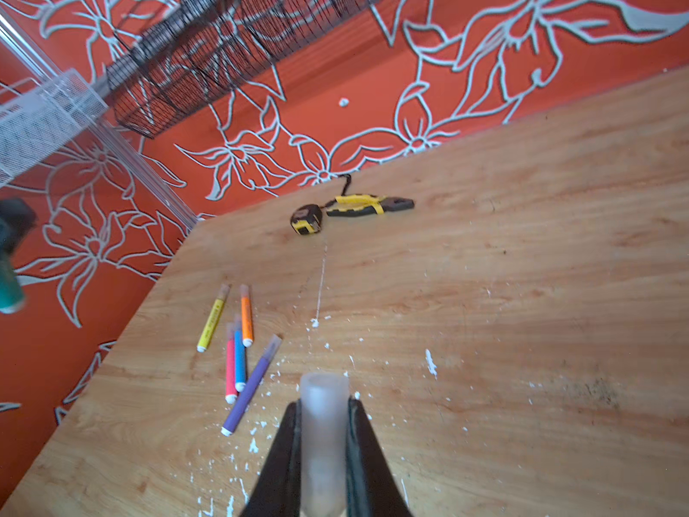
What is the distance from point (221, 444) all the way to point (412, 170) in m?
0.525

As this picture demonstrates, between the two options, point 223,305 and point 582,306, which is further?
point 223,305

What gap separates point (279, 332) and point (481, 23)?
22.07 inches

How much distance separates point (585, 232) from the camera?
35.0 centimetres

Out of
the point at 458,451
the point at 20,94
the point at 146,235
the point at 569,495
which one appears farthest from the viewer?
the point at 146,235

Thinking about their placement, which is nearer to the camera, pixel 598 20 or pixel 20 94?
pixel 598 20

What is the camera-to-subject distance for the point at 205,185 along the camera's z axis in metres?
0.820

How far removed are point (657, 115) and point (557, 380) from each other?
0.379 m

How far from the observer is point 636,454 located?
23.1 centimetres

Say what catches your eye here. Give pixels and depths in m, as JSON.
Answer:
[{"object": "pink-red pen", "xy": [230, 366], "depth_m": 0.438}, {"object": "yellow pen", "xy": [212, 320], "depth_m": 0.535}, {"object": "table", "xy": [547, 268], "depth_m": 0.341}, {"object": "purple pen", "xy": [253, 384], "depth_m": 0.404}, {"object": "orange pen", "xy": [246, 316], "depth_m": 0.499}]

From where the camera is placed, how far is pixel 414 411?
308 mm

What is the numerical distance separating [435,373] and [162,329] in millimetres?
570

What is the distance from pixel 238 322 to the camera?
0.505 m

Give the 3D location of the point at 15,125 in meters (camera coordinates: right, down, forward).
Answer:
(-0.599, -0.227, 0.475)

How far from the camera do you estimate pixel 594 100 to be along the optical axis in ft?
1.550

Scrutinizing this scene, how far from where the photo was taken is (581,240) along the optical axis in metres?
0.346

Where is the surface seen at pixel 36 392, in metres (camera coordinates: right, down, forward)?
(-0.646, 0.262, 0.565)

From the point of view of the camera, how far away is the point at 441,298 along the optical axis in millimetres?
374
